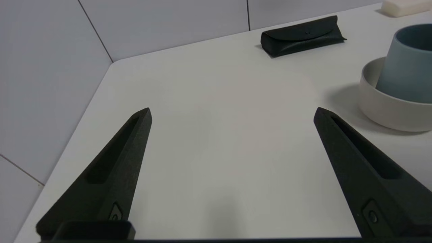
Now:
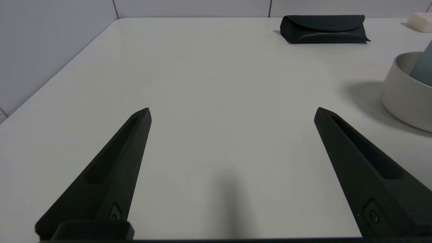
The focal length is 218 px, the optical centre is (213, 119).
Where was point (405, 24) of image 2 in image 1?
[379, 11]
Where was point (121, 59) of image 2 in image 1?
[124, 105]
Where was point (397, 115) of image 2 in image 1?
[372, 119]
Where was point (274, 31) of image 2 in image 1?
[256, 46]
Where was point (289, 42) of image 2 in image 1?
[271, 56]
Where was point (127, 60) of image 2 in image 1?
[130, 105]
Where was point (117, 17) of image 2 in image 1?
[111, 61]
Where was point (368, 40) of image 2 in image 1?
[344, 39]
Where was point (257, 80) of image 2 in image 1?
[247, 104]
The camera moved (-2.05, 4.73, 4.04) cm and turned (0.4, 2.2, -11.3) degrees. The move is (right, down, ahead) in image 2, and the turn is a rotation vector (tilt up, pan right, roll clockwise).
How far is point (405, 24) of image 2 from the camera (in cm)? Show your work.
Same point in image 1: (379, 11)
Lens distortion: small
Without the rotation = (379, 11) rotated by (-0.4, -2.2, 11.3) degrees = (383, 49)
Shift in y = 49 - 24 = 25 px
Pixels from centre = 49 - 119 = -70 px
Depth = (focal length · move down - pixels from centre · move ahead) / shift = (218 · 4.73 - (-70) · 4.04) / 25 = (1031.14 - (-282.8)) / 25 = 1313.94 / 25 = 52.6 cm
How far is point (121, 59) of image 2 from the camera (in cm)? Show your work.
Same point in image 1: (124, 105)
Lens distortion: small
Without the rotation = (124, 105) rotated by (-0.4, -2.2, 11.3) degrees = (119, 88)
Shift in y = 88 - 59 = 29 px
Pixels from centre = 88 - 119 = -31 px
Depth = (focal length · move down - pixels from centre · move ahead) / shift = (218 · 4.73 - (-31) · 4.04) / 29 = (1031.14 - (-125.24)) / 29 = 1156.38 / 29 = 39.9 cm
